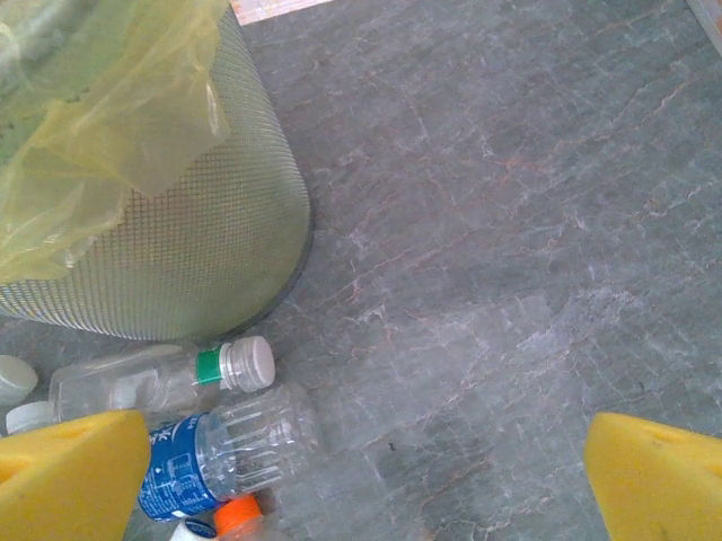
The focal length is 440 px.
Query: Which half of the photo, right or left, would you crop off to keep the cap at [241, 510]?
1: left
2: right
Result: 2
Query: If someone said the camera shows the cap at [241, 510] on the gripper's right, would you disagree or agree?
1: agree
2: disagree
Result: 2
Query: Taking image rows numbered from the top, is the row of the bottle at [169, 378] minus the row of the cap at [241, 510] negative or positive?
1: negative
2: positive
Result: 1
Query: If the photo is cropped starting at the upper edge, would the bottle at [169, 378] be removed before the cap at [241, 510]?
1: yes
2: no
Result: 1
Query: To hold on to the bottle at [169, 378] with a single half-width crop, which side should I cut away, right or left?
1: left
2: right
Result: 2
